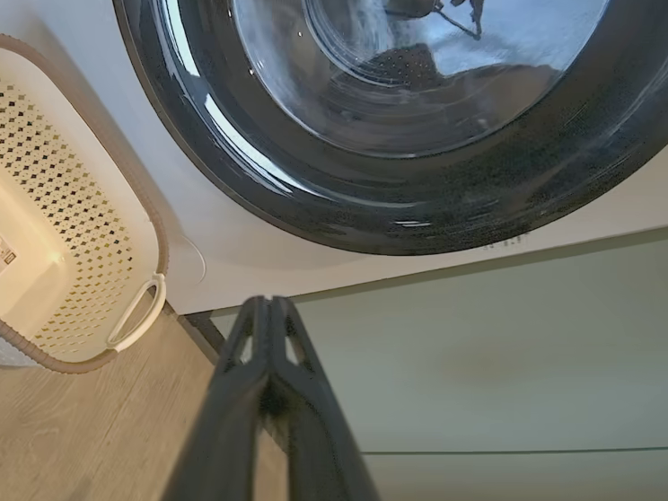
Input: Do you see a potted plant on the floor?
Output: No, there isn't one.
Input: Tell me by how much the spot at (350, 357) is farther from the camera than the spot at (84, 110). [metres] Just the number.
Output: 0.224
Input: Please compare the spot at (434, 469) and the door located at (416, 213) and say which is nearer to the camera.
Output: door located at (416, 213)
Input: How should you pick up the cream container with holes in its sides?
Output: Grip it firmly by its handle or rim and keep it level so nothing falls out.
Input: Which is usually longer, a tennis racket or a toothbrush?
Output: A tennis racket.
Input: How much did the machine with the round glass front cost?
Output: I can't tell its price from a photo.
